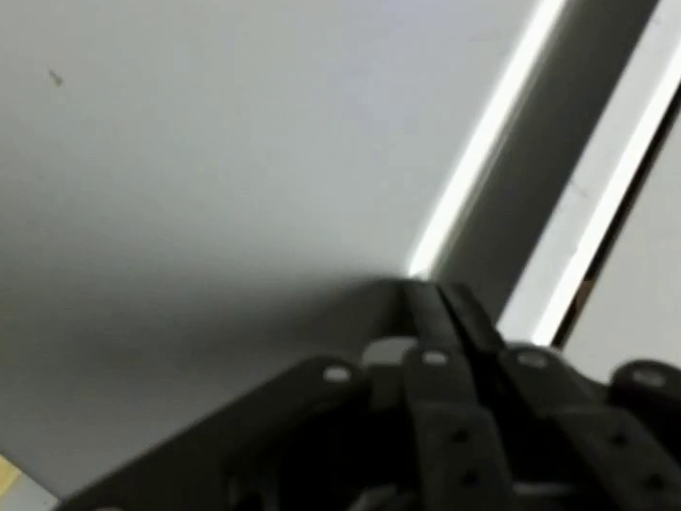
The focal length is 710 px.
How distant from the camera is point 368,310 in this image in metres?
0.178

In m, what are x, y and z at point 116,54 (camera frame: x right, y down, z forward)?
(-0.062, -0.056, 0.195)

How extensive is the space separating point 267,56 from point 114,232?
2.48 inches

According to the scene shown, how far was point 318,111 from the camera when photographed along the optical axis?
184 millimetres

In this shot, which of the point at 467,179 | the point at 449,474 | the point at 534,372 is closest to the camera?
the point at 449,474

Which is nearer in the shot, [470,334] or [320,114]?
[470,334]

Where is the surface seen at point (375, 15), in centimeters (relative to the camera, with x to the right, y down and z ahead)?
(0.9, -6.2, 18.4)

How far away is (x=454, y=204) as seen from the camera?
7.01 inches

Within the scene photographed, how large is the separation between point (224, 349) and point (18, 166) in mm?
80

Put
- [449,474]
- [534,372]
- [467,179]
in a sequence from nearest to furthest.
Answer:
[449,474]
[534,372]
[467,179]

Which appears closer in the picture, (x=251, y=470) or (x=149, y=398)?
(x=251, y=470)

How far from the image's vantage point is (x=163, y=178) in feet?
0.620

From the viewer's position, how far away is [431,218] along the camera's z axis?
0.178 meters

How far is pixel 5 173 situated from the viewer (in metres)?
0.197

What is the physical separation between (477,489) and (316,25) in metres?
0.135

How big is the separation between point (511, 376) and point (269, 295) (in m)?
0.077

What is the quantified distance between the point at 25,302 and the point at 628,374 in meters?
0.154

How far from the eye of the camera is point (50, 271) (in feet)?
0.631

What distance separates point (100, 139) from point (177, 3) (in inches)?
1.69

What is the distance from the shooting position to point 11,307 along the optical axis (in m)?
0.193

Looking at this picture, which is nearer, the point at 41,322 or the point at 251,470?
the point at 251,470

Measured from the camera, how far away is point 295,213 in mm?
183

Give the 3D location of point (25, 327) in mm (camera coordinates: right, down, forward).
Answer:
(-88, 20, 192)
